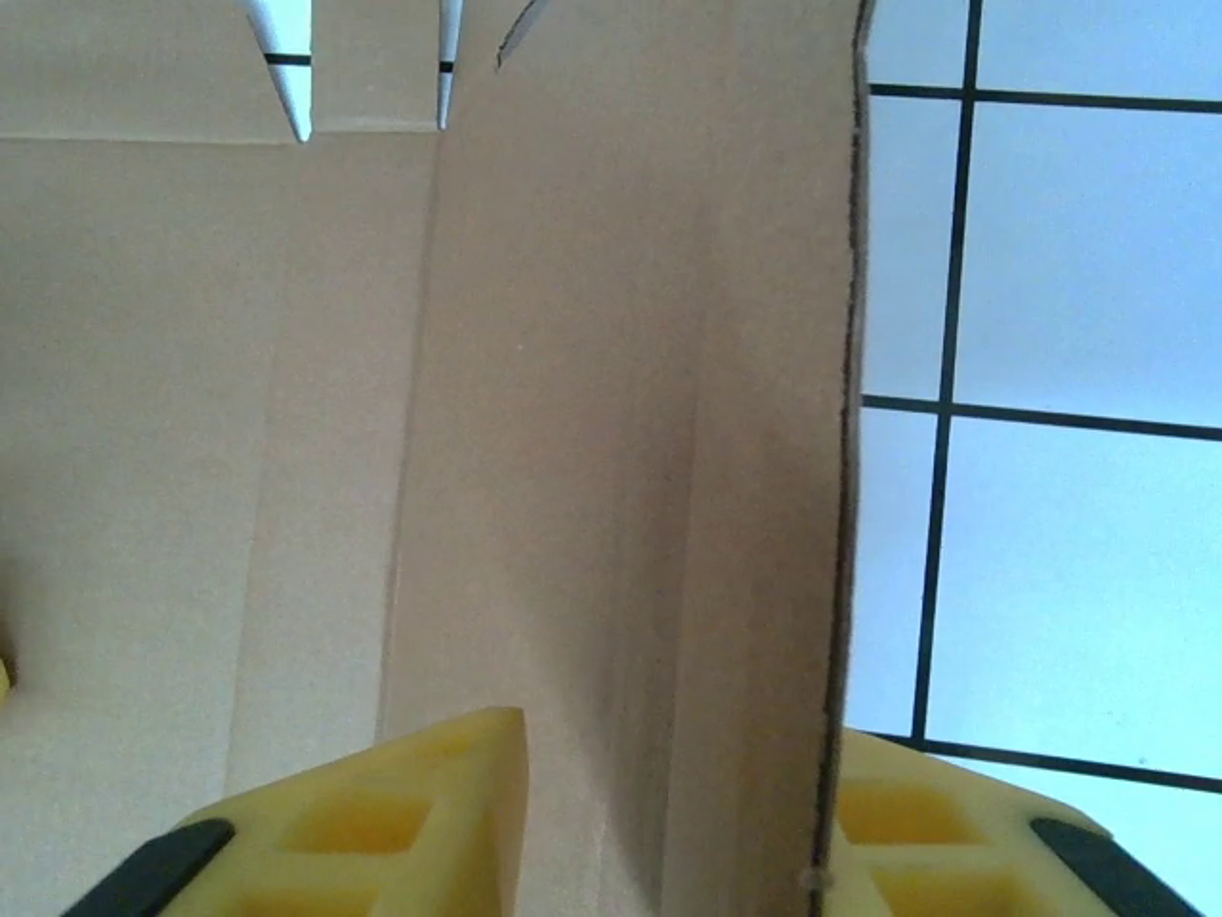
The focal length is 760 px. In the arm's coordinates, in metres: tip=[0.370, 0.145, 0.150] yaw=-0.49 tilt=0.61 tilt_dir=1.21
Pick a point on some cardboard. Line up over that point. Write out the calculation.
Cardboard: at (503, 383)
Going straight down, the gripper lands at: (665, 643)
Offset right in the image ≈ -0.048 m
Offset up in the image ≈ 0.081 m
Image right, in the arm's axes = (cos(yaw), sin(yaw)) = (cos(-0.49), sin(-0.49)) = (0.882, -0.471)
Image up, in the arm's axes = (-sin(yaw), cos(yaw)) = (0.471, 0.882)
Move = offset right × image right + offset up × image up = -0.048 × (0.882, -0.471) + 0.081 × (0.471, 0.882) = (-0.004, 0.094) m
Goal = tip + move = (0.370, 0.145) + (-0.004, 0.094) = (0.366, 0.239) m
Length of the move = √((-0.004)² + 0.094²) = 0.094 m
Lined up before moving (within 0.02 m)? 0.094 ≥ 0.02, so no
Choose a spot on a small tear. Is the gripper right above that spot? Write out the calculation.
Small tear: at (520, 33)
Going straight down, the gripper lands at: (665, 643)
Offset right in the image ≈ -0.041 m
Offset up in the image ≈ 0.199 m
Image right, in the arm's axes = (cos(yaw), sin(yaw)) = (cos(-0.49), sin(-0.49)) = (0.882, -0.471)
Image up, in the arm's axes = (-sin(yaw), cos(yaw)) = (0.471, 0.882)
Move = offset right × image right + offset up × image up = -0.041 × (0.882, -0.471) + 0.199 × (0.471, 0.882) = (0.058, 0.195) m
Goal = tip + move = (0.370, 0.145) + (0.058, 0.195) = (0.428, 0.340) m
Length of the move = √(0.058² + 0.195²) = 0.203 m
Lined up (within 0.02 m)? 0.203 ≥ 0.02, so no
